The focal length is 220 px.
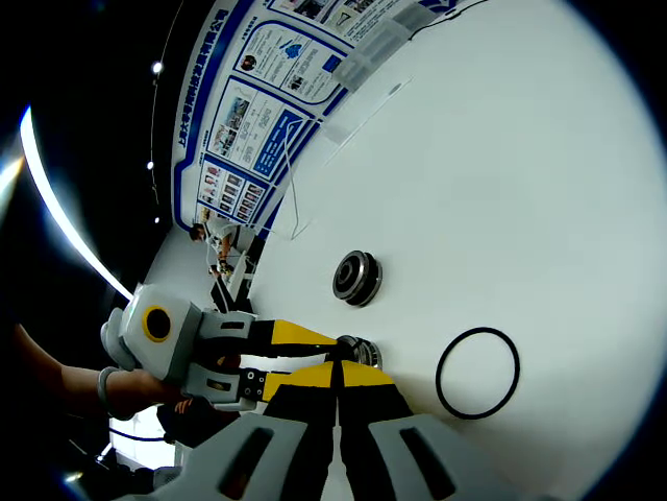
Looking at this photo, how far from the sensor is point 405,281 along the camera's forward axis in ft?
0.47

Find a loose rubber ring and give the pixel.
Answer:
[477,373]

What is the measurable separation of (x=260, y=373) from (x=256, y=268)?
0.67 m

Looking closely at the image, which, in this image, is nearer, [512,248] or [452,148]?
[512,248]

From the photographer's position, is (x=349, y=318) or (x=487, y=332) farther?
(x=349, y=318)

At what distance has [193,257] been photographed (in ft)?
12.63

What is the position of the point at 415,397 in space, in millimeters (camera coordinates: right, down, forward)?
(42, 75, 96)

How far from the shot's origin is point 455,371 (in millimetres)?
86

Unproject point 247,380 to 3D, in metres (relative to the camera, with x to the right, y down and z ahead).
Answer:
(-0.061, 0.084, 0.125)

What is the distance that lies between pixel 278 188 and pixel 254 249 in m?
0.99

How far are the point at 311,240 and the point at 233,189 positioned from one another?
3118 millimetres

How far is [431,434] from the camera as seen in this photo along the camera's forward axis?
1.75 inches

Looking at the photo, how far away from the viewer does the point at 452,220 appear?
0.13 meters

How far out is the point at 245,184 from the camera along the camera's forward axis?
9.195ft

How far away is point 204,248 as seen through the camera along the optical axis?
4.02 m

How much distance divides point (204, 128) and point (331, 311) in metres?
2.94

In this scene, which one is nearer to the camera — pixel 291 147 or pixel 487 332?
pixel 487 332

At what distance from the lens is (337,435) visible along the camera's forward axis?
12.4 centimetres
